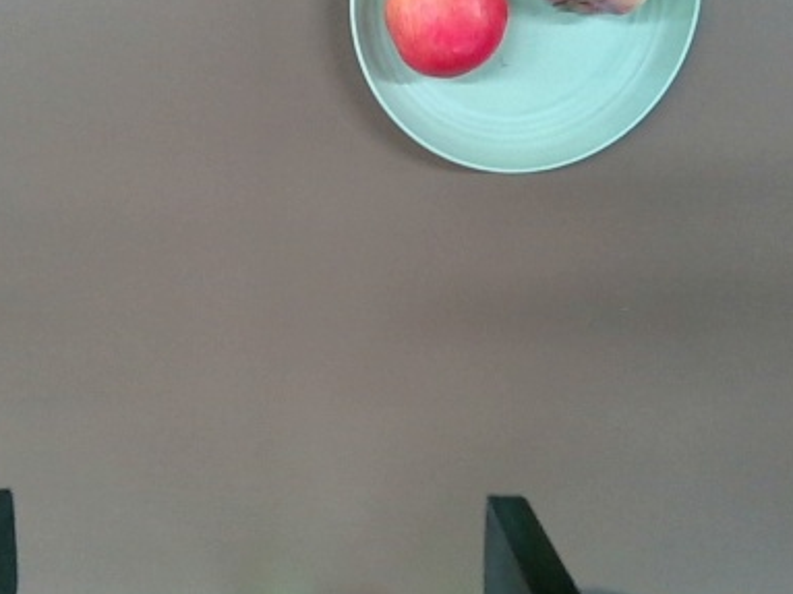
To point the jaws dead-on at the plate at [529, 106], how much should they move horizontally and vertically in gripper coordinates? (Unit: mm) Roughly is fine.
right: 167 millimetres, then up: 94 millimetres
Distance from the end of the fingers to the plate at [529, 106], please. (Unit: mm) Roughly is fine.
447 millimetres
